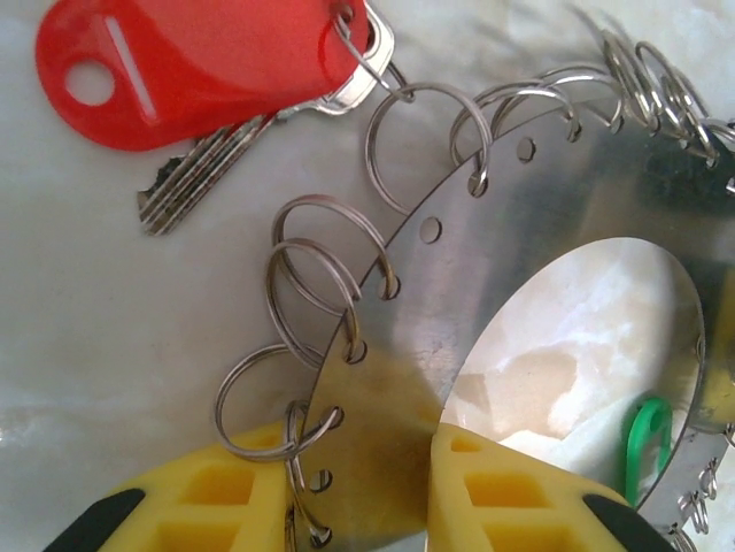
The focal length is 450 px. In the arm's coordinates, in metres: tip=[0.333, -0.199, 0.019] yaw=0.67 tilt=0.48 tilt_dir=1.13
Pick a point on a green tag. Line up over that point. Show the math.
Green tag: at (647, 438)
Spot straight below the gripper: (363, 444)
Error right in the image ≈ 0.096 m
Error up in the image ≈ -0.024 m
Image right, in the arm's axes = (cos(yaw), sin(yaw)) = (cos(0.67), sin(0.67)) = (0.784, 0.621)
Image up, in the arm's axes = (-sin(yaw), cos(yaw)) = (-0.621, 0.784)
Move = error right * image right + error up * image up = 0.096 * (0.784, 0.621) + (-0.024) * (-0.621, 0.784) = (0.090, 0.041) m
Goal = tip + move = (0.333, -0.199) + (0.090, 0.041) = (0.423, -0.158) m
Distance to move = sqrt(0.090^2 + 0.041^2) = 0.099 m
Lined up before moving (within 0.02 m)? 0.099 >= 0.02, so no
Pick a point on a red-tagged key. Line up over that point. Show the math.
Red-tagged key: at (195, 63)
Spot straight below the gripper: (363, 444)
Error right in the image ≈ -0.028 m
Error up in the image ≈ 0.072 m
Image right, in the arm's axes = (cos(yaw), sin(yaw)) = (cos(0.67), sin(0.67)) = (0.784, 0.621)
Image up, in the arm's axes = (-sin(yaw), cos(yaw)) = (-0.621, 0.784)
Move = error right * image right + error up * image up = -0.028 * (0.784, 0.621) + 0.072 * (-0.621, 0.784) = (-0.067, 0.039) m
Goal = tip + move = (0.333, -0.199) + (-0.067, 0.039) = (0.266, -0.160) m
Distance to move = sqrt((-0.067)^2 + 0.039^2) = 0.078 m
Lined up before moving (within 0.02 m)? 0.078 >= 0.02, so no
